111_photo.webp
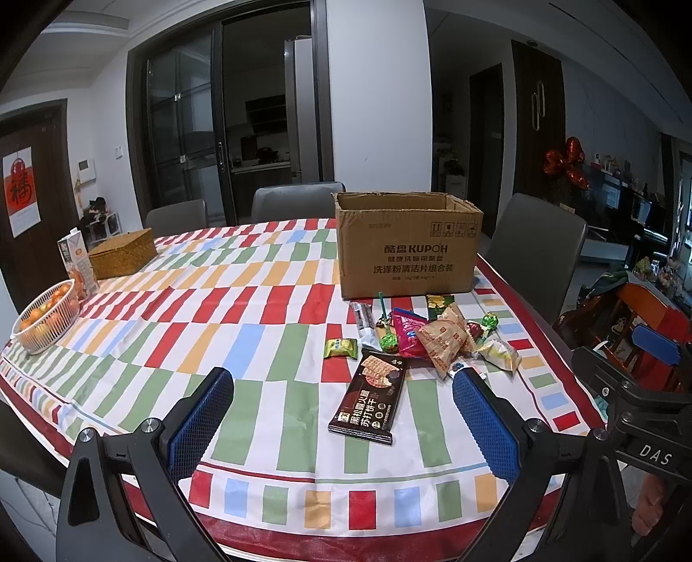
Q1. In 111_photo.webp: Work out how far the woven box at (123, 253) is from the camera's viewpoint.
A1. approx. 0.563 meters

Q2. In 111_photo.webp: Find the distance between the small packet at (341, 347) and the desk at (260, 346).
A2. approx. 0.115 meters

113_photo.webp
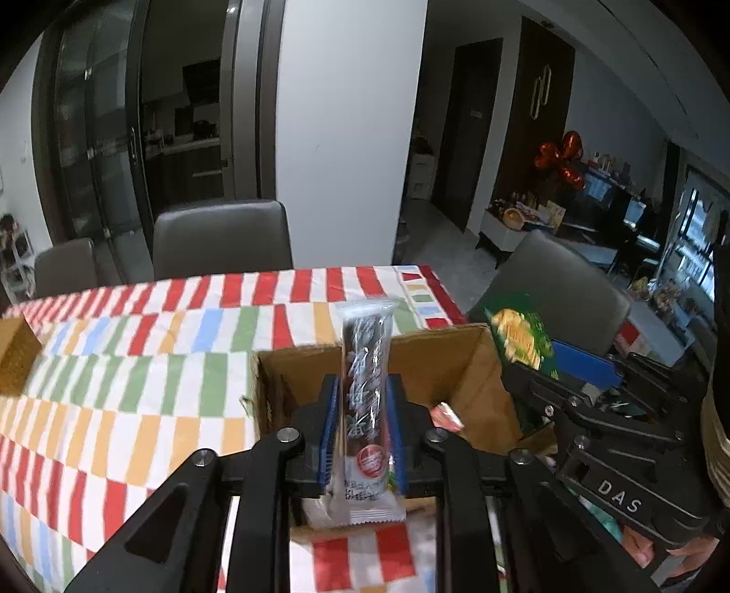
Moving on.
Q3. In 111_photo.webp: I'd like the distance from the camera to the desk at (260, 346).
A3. approx. 0.351 meters

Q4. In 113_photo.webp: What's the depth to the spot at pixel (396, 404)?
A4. approx. 0.097 meters

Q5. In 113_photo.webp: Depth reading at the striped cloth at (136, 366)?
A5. approx. 0.335 meters

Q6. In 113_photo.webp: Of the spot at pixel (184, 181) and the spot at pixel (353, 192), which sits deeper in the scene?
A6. the spot at pixel (184, 181)

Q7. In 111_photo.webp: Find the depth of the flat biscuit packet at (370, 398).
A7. approx. 0.256 meters

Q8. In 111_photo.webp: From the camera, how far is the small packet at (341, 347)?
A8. approx. 0.326 meters

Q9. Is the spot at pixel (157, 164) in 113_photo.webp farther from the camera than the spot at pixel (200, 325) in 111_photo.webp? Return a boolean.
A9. true

